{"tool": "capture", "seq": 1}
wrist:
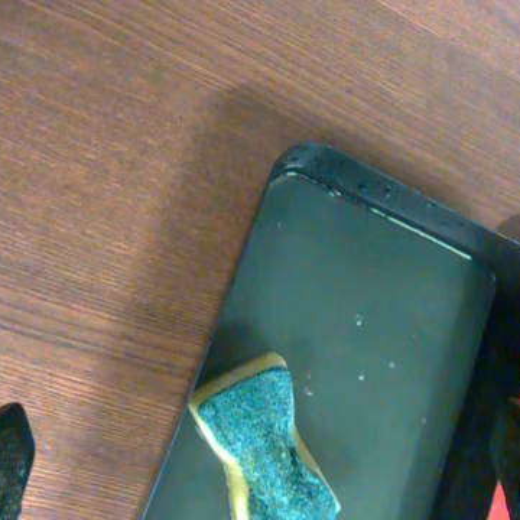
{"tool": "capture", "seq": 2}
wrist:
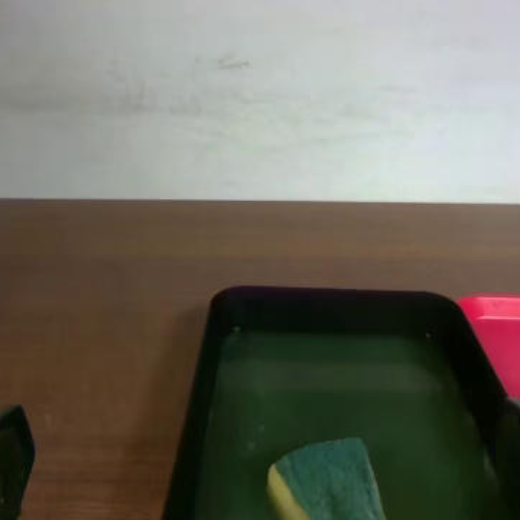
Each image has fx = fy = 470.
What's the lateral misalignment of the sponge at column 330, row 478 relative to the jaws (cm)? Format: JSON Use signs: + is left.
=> {"left_cm": -3.3}
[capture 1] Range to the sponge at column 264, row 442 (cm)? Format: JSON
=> {"result_cm": 23.7}
